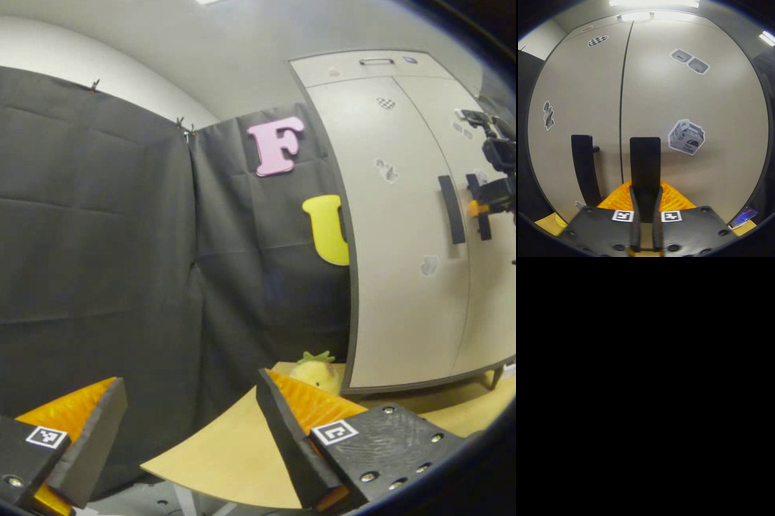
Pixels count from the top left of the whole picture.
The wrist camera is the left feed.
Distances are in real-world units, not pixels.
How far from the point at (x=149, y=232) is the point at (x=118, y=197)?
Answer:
Just about 19.7 cm.
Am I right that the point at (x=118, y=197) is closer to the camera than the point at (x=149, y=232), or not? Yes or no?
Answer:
yes
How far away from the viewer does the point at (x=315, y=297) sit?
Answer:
Looks like 108.5 cm.
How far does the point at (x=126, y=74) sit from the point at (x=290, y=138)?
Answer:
roughly 130.1 cm
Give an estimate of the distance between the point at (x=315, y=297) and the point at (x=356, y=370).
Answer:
Estimated: 59.5 cm.
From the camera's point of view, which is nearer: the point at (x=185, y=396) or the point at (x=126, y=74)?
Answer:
The closer one is the point at (x=185, y=396).
